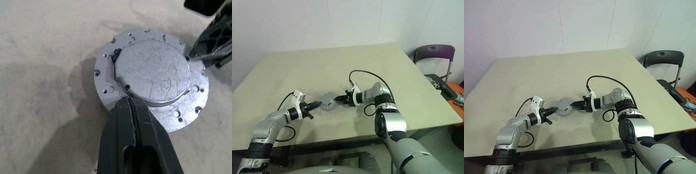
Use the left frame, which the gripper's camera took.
the grey round assembly at pixel (152, 77) range from camera - 10.5 cm.
estimated 3D distance, the spot at (230, 154) to the grey round assembly at pixel (152, 77) - 10.5 cm.
the spot at (19, 133) depth from viewpoint - 9.7 cm.
distance from camera to the spot at (216, 35) - 12.6 cm.
the spot at (82, 127) depth (from camera) - 11.0 cm.
range to the spot at (54, 39) - 16.2 cm.
nearest pick (the spot at (230, 154), the spot at (130, 128)) - The spot at (130, 128).
estimated 3D distance, the spot at (19, 133) to the spot at (47, 68) - 6.4 cm.
